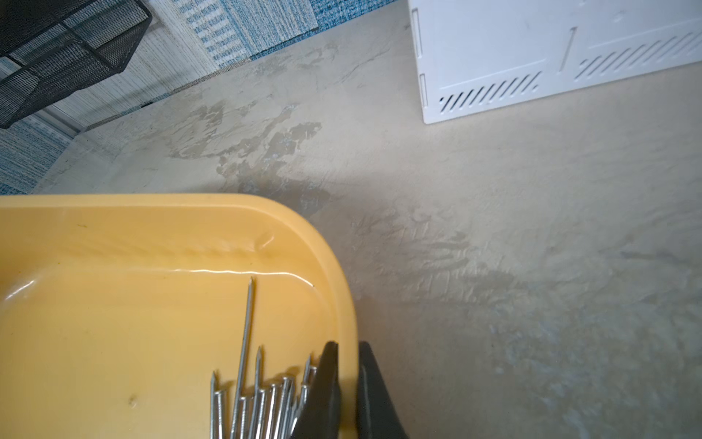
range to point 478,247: 0.138 m
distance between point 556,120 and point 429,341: 0.151 m
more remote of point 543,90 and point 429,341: point 543,90
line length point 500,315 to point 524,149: 0.098 m
